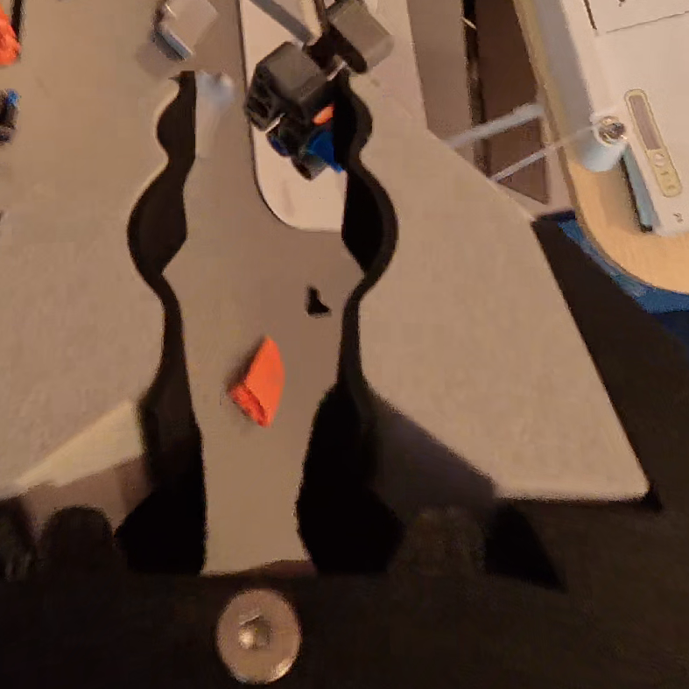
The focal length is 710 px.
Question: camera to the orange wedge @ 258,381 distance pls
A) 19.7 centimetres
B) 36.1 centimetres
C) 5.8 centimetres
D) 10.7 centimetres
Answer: B) 36.1 centimetres

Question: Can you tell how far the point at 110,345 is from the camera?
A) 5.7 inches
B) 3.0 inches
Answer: B) 3.0 inches

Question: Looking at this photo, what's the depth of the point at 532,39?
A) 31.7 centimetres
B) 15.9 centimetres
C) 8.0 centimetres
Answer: A) 31.7 centimetres

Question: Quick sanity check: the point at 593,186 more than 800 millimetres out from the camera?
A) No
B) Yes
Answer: A) No

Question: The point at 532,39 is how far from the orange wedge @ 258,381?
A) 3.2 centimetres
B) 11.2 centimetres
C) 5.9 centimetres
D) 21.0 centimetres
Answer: D) 21.0 centimetres

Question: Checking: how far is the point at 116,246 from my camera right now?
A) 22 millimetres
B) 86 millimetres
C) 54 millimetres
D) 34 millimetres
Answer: B) 86 millimetres

